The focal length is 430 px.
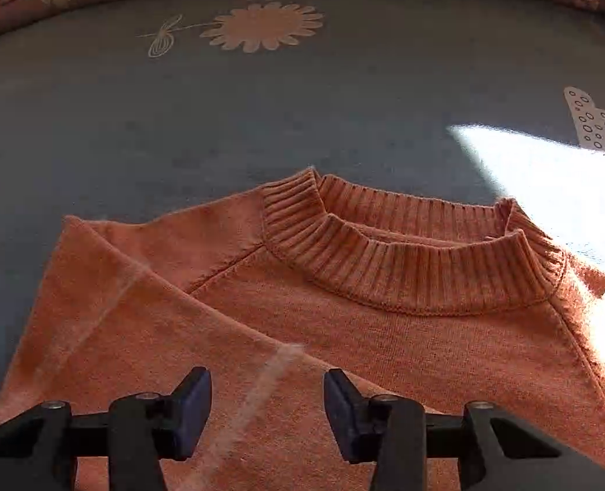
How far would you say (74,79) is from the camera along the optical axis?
1.623 ft

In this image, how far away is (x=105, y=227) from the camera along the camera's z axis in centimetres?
31.0

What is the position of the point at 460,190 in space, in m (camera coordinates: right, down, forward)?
(0.113, -0.040, 0.295)

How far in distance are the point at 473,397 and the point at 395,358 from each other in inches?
1.89

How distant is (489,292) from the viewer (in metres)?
0.237

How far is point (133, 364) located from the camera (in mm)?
240

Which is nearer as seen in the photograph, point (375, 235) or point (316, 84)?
point (375, 235)

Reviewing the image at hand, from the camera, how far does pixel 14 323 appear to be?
0.918ft

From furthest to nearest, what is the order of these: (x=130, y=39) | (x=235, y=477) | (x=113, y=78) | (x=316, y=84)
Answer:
(x=130, y=39), (x=113, y=78), (x=316, y=84), (x=235, y=477)

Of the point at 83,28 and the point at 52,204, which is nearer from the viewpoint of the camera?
the point at 52,204

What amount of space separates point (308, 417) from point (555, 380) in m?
0.141

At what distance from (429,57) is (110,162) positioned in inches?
13.07

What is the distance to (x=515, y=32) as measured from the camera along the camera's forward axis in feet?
1.422

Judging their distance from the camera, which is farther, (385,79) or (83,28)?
(83,28)

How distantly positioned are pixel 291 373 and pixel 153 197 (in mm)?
191

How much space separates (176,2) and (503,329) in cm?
65.4

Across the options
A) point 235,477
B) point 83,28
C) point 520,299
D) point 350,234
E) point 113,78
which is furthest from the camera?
point 83,28

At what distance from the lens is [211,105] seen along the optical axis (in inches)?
15.61

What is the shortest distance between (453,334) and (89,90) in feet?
1.577

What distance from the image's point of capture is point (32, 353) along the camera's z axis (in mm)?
244

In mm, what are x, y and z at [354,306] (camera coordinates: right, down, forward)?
(30, 35, 248)

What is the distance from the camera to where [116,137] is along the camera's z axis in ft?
1.287

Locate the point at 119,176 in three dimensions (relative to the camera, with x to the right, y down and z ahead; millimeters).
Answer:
(-160, -63, 356)
